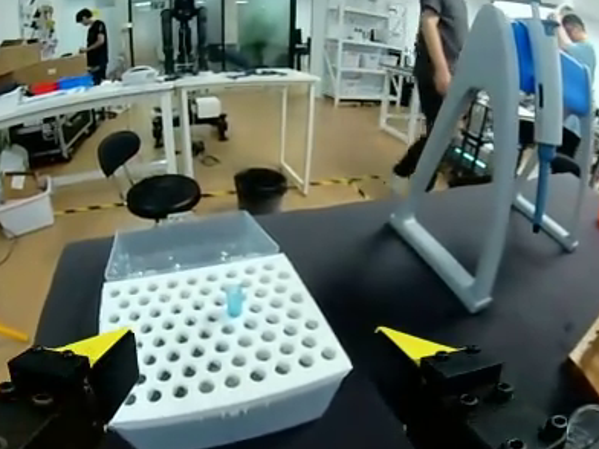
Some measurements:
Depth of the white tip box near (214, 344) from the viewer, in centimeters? 16
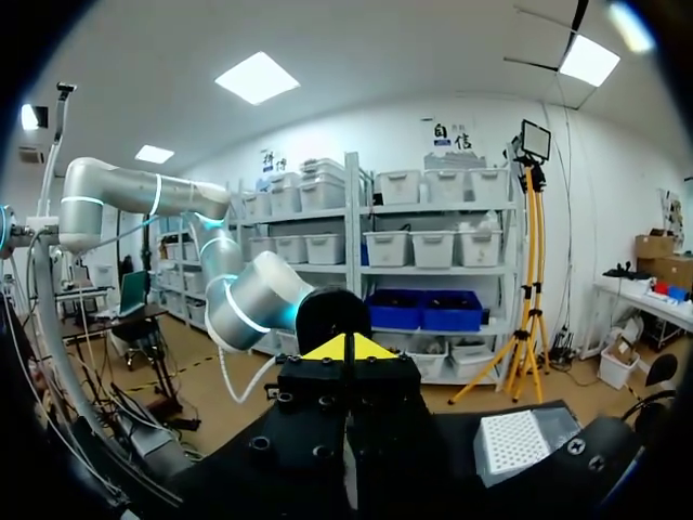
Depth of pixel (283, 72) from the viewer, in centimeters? 144
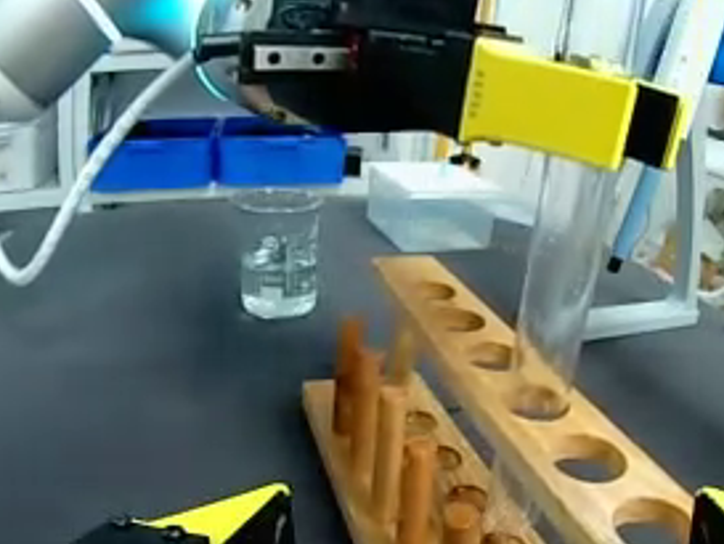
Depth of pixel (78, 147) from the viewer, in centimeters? 161
